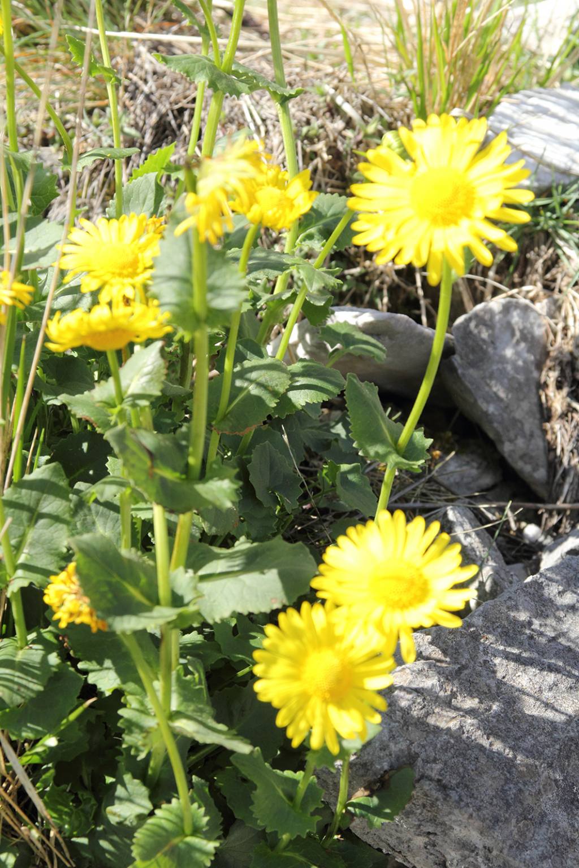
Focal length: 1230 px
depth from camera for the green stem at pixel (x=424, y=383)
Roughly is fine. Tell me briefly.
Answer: The camera is 37 centimeters from the green stem at pixel (x=424, y=383).
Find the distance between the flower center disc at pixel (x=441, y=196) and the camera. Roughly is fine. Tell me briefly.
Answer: Estimated at 34 centimeters.
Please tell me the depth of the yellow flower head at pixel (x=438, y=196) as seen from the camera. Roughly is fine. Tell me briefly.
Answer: The yellow flower head at pixel (x=438, y=196) sits about 34 centimeters away.
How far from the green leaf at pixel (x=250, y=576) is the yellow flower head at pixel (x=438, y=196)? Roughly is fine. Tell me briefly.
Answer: ~12 centimeters
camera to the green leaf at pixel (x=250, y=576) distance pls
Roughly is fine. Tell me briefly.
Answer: Estimated at 35 centimeters.
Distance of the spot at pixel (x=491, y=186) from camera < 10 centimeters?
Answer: nope
